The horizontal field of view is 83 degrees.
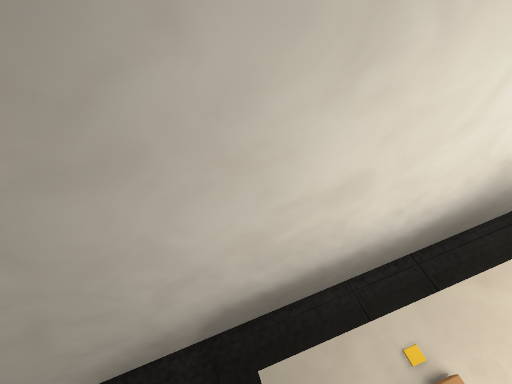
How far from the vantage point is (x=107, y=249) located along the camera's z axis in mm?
1046

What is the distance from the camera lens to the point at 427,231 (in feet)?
7.154

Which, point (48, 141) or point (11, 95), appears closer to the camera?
point (11, 95)

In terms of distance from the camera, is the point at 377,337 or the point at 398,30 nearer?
the point at 398,30

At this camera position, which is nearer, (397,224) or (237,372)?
(397,224)

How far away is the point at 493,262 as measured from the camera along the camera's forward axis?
2.339 m

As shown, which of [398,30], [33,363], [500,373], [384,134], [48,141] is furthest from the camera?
[33,363]

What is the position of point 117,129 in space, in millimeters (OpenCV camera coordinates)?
(-345, -156, 719)

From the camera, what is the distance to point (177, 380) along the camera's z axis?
210.1 centimetres

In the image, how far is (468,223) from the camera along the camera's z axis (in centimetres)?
240.2

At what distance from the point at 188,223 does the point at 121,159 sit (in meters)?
0.390

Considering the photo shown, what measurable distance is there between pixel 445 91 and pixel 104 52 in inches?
43.30

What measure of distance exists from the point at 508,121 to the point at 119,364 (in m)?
2.702

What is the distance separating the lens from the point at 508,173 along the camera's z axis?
1.872 meters

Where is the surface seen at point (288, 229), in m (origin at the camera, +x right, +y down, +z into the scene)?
(0.158, 0.182, 1.405)

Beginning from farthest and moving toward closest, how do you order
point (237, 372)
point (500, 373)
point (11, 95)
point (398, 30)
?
1. point (237, 372)
2. point (500, 373)
3. point (398, 30)
4. point (11, 95)

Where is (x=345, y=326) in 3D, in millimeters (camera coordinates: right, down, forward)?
(677, 1017, 2184)

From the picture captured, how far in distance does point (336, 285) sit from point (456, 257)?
1.028 metres

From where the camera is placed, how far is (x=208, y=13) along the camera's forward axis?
0.600 m

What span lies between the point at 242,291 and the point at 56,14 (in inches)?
63.03

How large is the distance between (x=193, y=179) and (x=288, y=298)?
1604mm

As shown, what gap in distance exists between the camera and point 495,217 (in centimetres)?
255.6

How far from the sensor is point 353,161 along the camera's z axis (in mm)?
1172
